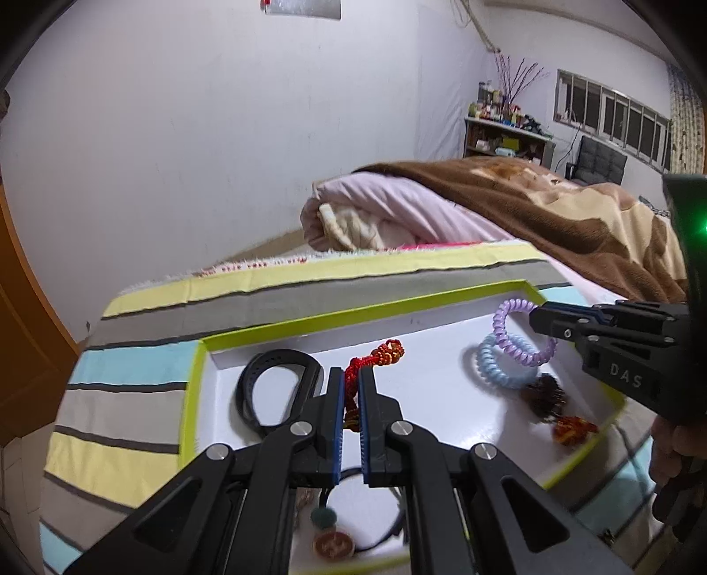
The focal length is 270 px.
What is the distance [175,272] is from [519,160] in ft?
5.718

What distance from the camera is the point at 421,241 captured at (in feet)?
1.562

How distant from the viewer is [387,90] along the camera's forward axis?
1.155 meters

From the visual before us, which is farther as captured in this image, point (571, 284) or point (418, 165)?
point (418, 165)

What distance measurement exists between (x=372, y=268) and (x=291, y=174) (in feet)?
3.462

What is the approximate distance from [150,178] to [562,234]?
4.171ft

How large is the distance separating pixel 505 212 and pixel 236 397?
570 mm

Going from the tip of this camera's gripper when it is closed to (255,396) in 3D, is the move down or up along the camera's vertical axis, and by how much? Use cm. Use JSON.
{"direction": "down", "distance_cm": 2.8}

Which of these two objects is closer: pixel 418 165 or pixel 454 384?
pixel 454 384

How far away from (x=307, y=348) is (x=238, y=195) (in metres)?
1.060

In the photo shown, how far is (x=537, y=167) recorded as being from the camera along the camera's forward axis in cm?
108.6

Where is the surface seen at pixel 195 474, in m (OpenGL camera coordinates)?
(-0.041, -0.045, -0.053)

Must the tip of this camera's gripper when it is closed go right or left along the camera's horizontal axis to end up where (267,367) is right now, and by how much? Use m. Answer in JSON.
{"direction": "left", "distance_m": 0.057}

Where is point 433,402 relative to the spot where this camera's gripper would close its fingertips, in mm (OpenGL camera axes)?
(55, -30, -33)

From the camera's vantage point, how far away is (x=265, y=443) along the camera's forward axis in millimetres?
70

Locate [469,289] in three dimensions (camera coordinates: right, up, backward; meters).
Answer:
(0.097, 0.012, -0.206)

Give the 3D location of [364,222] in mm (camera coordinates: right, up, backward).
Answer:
(29, 159, -517)

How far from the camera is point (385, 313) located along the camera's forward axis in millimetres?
196

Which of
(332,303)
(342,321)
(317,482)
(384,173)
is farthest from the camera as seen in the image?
(384,173)

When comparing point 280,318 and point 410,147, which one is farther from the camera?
point 410,147

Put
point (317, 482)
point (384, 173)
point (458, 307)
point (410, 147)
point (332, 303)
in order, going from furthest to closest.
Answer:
point (410, 147) > point (384, 173) > point (332, 303) > point (458, 307) > point (317, 482)

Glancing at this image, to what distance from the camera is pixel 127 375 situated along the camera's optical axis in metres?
0.174

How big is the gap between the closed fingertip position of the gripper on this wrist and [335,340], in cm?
6.6

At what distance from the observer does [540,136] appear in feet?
4.351

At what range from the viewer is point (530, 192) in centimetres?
56.4

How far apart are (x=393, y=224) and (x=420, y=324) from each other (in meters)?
0.333

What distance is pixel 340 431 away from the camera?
0.081 meters
